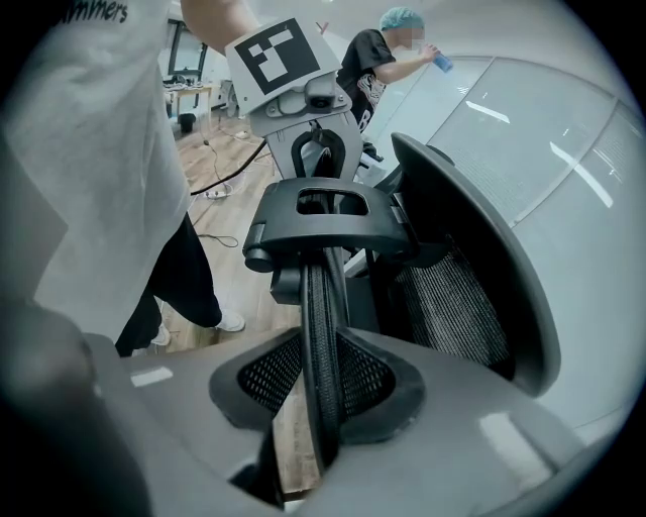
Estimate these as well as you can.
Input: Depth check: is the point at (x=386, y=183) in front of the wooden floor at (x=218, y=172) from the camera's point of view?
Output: Yes.
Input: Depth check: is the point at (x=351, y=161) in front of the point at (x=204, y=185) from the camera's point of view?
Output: Yes.
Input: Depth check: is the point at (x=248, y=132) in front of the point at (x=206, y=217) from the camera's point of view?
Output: No.
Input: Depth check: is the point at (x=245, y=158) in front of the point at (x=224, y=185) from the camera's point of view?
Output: No.
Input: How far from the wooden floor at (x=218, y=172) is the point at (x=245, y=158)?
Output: Around 0.48 meters.
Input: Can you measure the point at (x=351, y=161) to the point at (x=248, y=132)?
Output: Around 3.00 meters.
